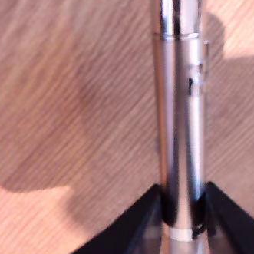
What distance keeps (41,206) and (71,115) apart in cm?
4.7

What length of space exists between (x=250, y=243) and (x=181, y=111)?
0.040 metres

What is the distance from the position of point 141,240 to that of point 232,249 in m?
0.024

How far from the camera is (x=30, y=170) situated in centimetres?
15.3

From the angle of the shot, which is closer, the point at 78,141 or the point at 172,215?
the point at 172,215

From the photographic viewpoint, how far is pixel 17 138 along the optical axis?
0.480ft

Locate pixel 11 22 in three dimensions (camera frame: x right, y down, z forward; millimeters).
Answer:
(-40, -36, 127)

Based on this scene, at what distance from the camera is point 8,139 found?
0.147 m

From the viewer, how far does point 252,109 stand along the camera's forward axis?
0.143 m

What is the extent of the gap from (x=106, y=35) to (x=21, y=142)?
56mm

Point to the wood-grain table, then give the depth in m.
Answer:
(11,44), 0.130 m

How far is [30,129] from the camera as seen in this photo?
0.145 m

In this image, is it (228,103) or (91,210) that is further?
(91,210)

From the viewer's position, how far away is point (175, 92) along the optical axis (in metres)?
0.098

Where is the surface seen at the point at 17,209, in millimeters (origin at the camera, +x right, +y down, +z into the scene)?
(-47, 36, 161)

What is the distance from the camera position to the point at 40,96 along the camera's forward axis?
0.455ft

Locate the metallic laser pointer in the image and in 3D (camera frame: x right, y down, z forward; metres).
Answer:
[179, 84], at (0.015, -0.012, 0.097)

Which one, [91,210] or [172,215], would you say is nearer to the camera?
[172,215]

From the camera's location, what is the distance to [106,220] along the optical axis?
0.543ft
